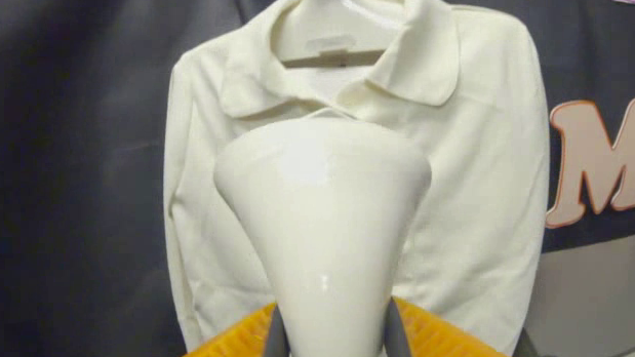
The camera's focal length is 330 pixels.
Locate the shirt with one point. (476, 141)
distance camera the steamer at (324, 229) Depth: 12.0cm.
